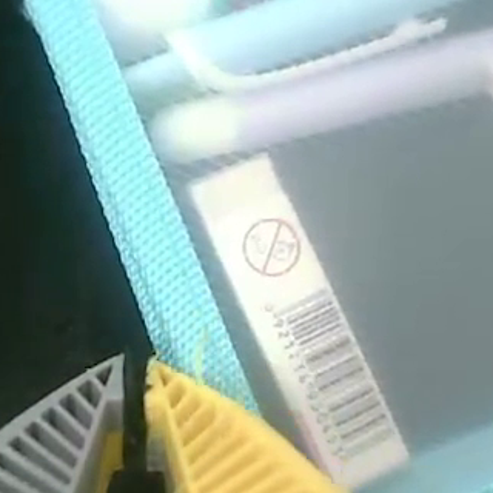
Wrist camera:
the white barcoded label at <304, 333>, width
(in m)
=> Best guess: 0.019 m.
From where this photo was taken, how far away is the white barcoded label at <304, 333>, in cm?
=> It's roughly 14.8 cm from the lens.
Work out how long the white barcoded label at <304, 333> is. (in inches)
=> Approximately 2.8 in.
